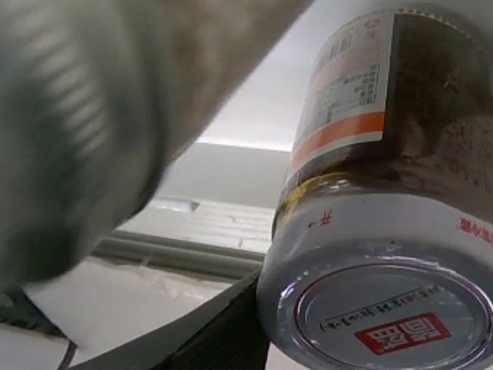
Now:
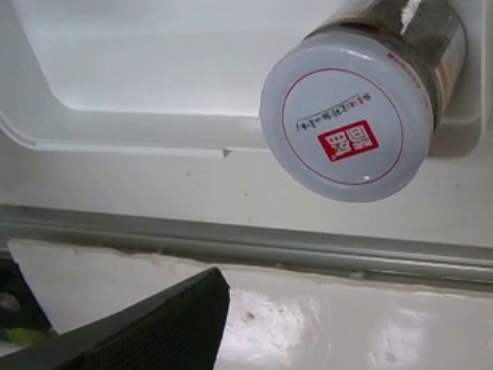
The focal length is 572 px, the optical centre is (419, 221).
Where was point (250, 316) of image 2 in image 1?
hidden
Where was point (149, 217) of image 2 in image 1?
[130, 232]
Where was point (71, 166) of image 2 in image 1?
hidden
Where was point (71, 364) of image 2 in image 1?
on the gripper
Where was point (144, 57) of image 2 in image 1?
hidden
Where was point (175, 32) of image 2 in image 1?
hidden
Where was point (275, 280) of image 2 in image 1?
hidden
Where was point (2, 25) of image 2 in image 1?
out of view
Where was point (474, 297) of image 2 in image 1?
out of view
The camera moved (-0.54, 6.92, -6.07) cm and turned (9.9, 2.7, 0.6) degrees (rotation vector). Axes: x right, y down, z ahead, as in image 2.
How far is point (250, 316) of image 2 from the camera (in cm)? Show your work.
Same point in image 1: hidden, so can't triangulate
Estimated depth ≈ 41.4 cm
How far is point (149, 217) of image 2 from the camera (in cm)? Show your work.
Same point in image 1: (130, 232)
Lens distortion: small
Without the rotation = (130, 232) rotated by (-9.9, -2.7, -0.6) degrees = (90, 337)
Shift in y = 337 − 217 = 120 px
Pixels from centre = 337 − 221 = 116 px
Depth = (focal length × move down − pixels from centre × move ahead) / shift = (572 × 6.92 − 116 × (-6.07)) / 120 = (3958.24 − (-704.12)) / 120 = 4662.36 / 120 = 38.9 cm
